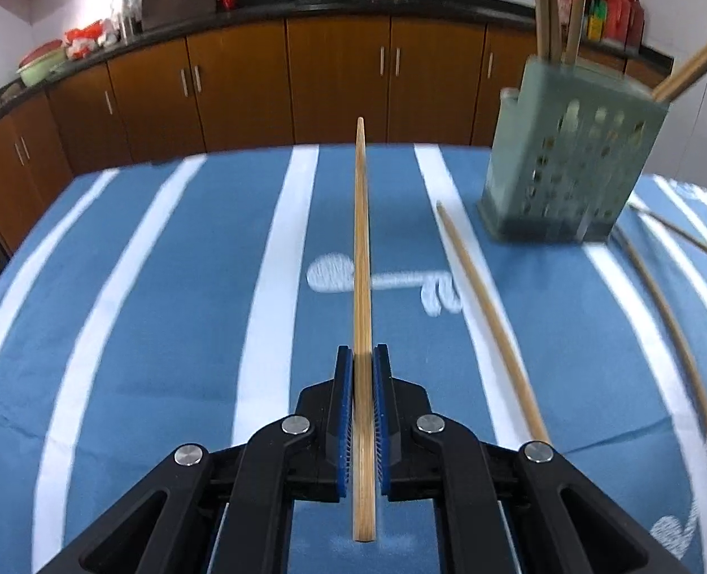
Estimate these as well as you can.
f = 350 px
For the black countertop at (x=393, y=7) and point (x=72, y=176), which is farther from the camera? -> point (x=72, y=176)
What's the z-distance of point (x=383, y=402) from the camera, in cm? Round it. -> 8 cm
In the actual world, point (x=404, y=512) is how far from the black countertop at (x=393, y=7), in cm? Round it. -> 136 cm
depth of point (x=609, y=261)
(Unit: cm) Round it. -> 24 cm
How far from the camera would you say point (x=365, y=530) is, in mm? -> 82 mm
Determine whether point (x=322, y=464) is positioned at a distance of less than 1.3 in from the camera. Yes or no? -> no
